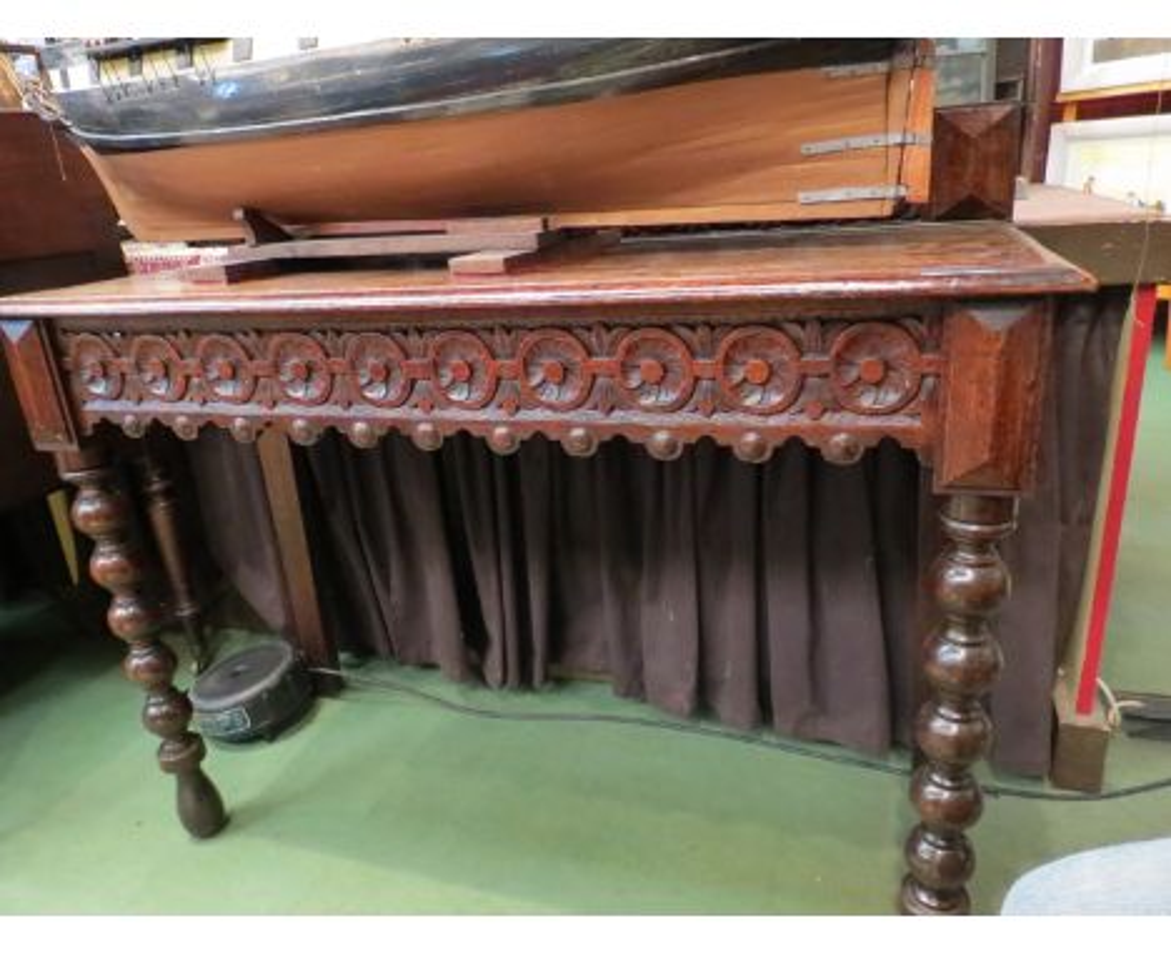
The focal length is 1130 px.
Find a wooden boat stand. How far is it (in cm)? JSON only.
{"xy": [391, 244], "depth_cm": 141.0}
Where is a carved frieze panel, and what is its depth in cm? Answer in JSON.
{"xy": [531, 386], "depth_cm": 120.2}
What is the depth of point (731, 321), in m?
1.118
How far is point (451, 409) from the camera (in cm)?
124.4
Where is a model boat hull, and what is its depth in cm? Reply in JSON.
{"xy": [561, 161], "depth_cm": 133.4}
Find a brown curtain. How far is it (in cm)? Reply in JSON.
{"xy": [679, 561], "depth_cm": 180.2}
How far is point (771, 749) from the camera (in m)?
1.818
